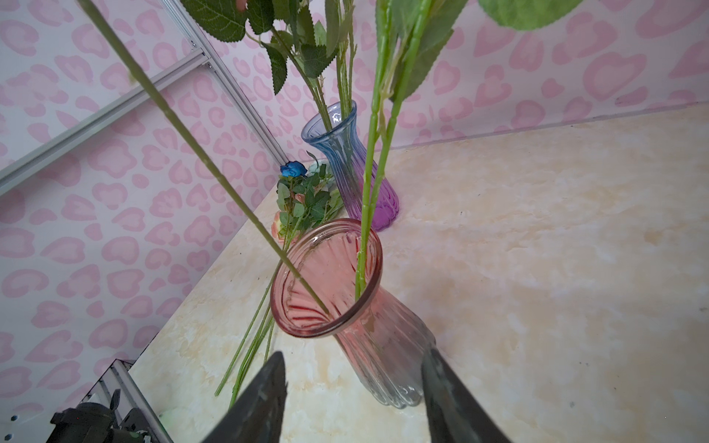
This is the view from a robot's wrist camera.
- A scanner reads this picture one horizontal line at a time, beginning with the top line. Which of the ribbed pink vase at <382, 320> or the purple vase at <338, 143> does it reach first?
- the purple vase
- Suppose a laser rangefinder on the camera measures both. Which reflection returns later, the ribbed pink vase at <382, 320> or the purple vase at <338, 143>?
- the purple vase
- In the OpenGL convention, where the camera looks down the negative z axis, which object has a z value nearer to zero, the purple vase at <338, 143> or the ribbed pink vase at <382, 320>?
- the ribbed pink vase
